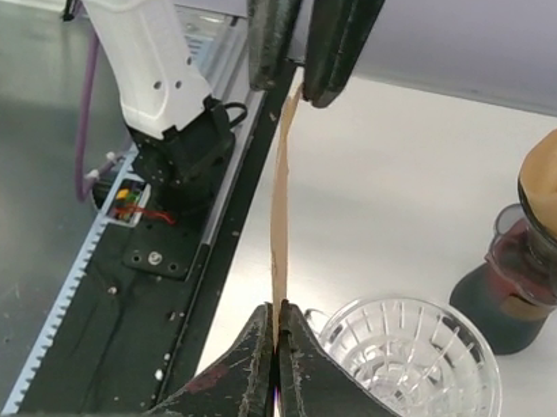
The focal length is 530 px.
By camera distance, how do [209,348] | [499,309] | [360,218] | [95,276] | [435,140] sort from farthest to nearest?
1. [435,140]
2. [360,218]
3. [95,276]
4. [209,348]
5. [499,309]

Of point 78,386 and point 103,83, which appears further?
point 103,83

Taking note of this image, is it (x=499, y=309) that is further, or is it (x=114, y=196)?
(x=114, y=196)

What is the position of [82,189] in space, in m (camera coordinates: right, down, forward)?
(-0.215, -0.020, 0.592)

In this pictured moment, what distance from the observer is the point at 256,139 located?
2.171 ft

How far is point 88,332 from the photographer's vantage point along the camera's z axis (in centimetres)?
51.3

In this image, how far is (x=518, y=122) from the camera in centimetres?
67.6

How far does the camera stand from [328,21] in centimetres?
10.9

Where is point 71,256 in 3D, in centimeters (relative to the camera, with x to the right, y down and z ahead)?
(-21.7, 5.0, 56.0)

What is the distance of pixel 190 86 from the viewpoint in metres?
0.458

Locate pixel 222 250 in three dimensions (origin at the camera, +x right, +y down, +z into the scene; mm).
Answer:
(-60, 46, 574)

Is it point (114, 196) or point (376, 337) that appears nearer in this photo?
point (376, 337)

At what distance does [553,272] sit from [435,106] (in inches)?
14.51

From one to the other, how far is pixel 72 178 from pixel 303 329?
55.5 centimetres

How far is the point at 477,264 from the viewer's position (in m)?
0.562

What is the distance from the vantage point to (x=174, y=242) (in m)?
0.565

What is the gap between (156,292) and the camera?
1.764 feet

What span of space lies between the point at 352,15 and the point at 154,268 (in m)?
0.475

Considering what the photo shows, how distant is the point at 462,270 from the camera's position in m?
0.558

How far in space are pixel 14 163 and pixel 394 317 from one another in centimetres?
49.9

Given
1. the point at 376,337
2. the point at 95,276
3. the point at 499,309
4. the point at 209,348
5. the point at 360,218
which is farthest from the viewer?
the point at 360,218

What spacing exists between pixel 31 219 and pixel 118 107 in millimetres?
179

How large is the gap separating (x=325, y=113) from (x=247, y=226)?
0.190 meters
